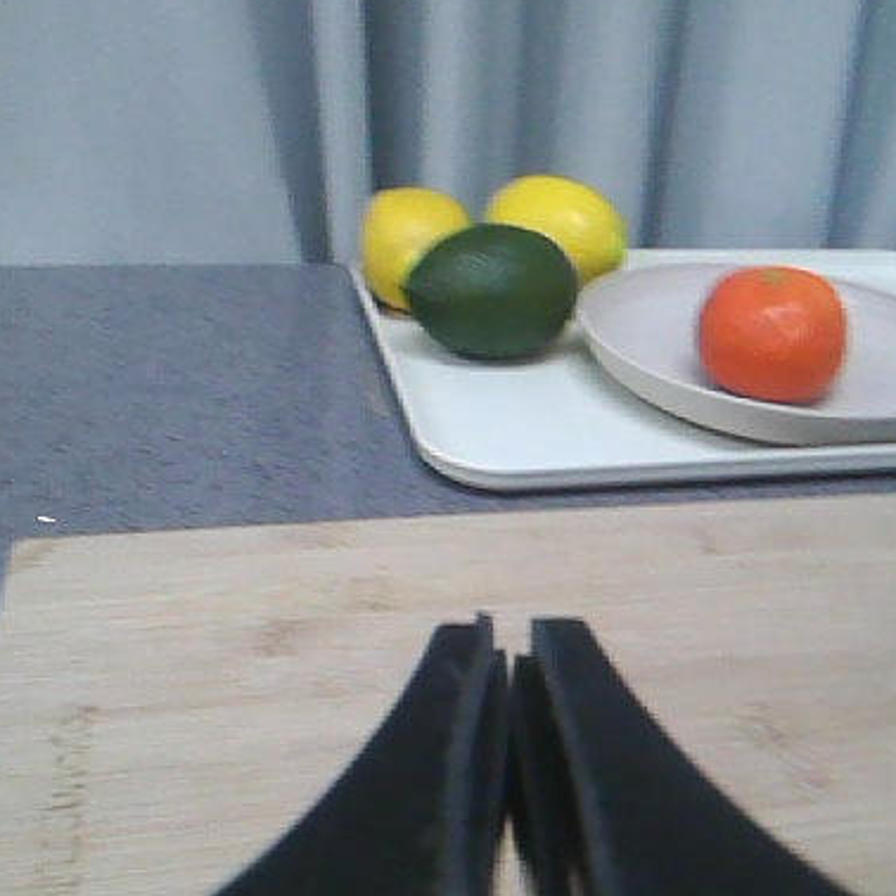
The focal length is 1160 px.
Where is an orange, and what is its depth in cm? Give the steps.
Location: (773, 318)
Opposite edges: (698, 334), (845, 334)
Apparent span = 845 − 698 = 147 px
Physical span ≈ 6.6 cm
Depth = focal length × physical span ÷ apparent span = 1160 × 6.6 ÷ 147 = 52.1 cm
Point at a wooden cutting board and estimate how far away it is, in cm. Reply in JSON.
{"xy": [183, 681], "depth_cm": 32.6}
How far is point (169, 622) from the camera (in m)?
0.350
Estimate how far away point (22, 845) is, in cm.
27.1
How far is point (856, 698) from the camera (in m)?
0.344
